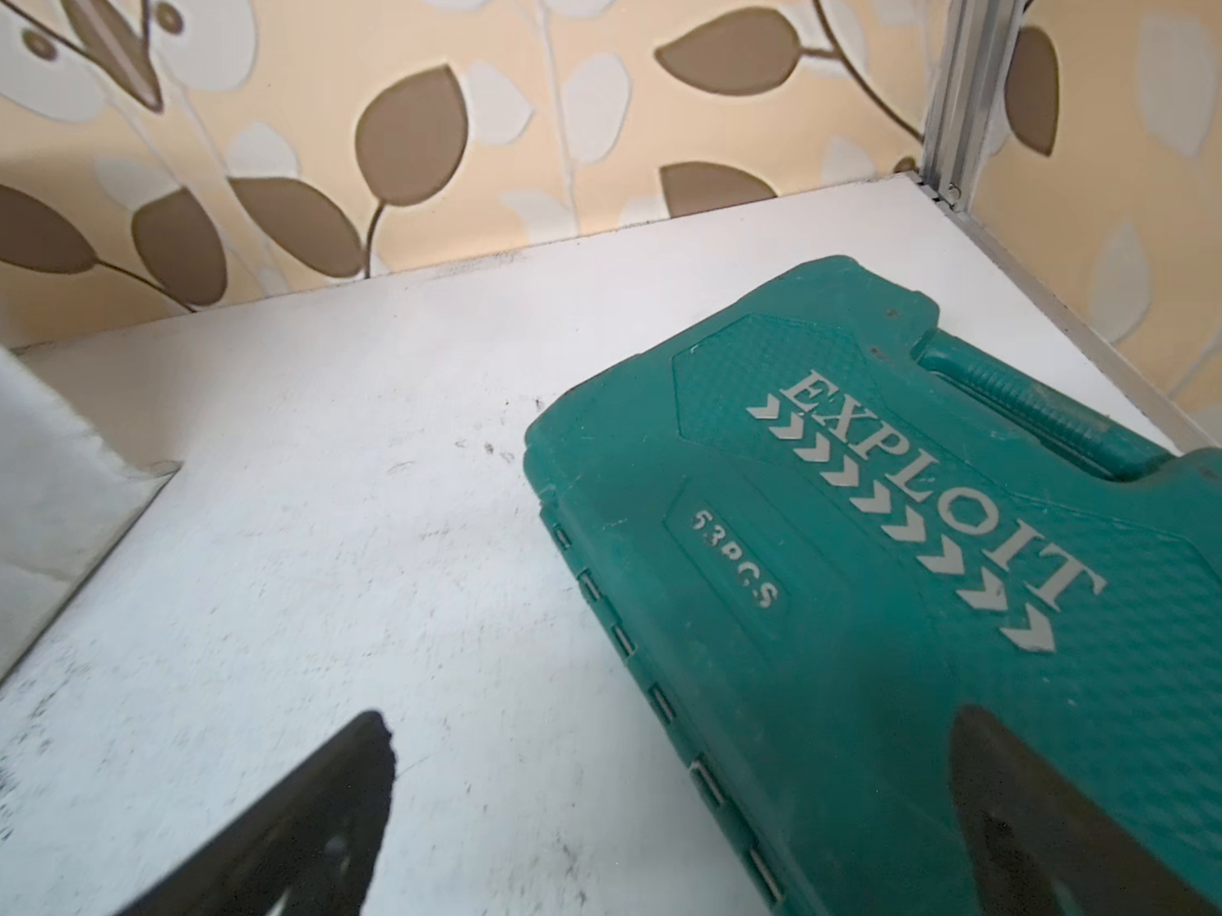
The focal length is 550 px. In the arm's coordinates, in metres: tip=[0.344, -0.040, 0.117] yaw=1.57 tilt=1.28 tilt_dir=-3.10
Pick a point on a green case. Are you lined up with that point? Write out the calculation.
Green case: pixel (863, 537)
Spot straight below the gripper: (713, 882)
Gap right in the image ≈ 0.057 m
Gap up in the image ≈ 0.074 m
Image right, in the arm's axes = (cos(yaw), sin(yaw)) = (cos(1.57), sin(1.57)) = (0.001, 1.000)
Image up, in the arm's axes = (-sin(yaw), cos(yaw)) = (-1.000, 0.001)
Move = gap right · image right + gap up · image up = 0.057 · (0.001, 1.000) + 0.074 · (-1.000, 0.001) = (-0.074, 0.057) m
Goal = tip + move = (0.344, -0.040) + (-0.074, 0.057) = (0.270, 0.017) m
Distance to move = √((-0.074)² + 0.057²) = 0.093 m
Lined up (within 0.02 m)? 0.093 ≥ 0.02, so no
